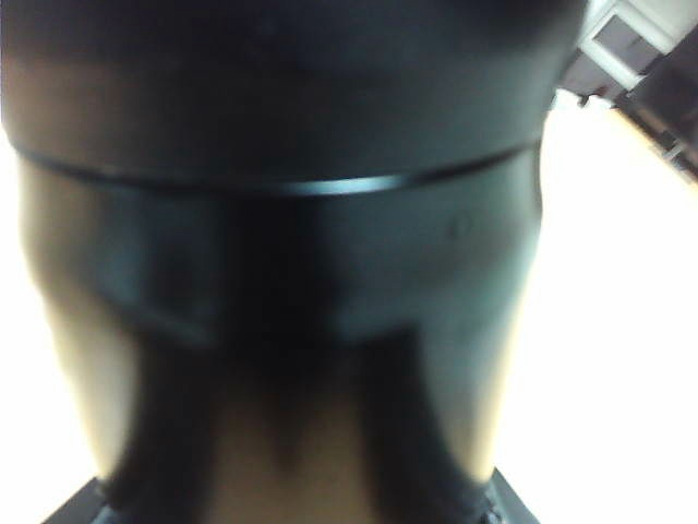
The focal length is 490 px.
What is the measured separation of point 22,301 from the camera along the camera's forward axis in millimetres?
335

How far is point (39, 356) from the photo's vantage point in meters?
0.318

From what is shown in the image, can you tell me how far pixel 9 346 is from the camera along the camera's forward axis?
12.23 inches

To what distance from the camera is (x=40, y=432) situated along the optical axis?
11.33 inches

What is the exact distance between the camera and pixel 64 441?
293mm

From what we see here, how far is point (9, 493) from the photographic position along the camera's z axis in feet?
0.850

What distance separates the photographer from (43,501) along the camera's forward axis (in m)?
0.267

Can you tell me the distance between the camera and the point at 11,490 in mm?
261
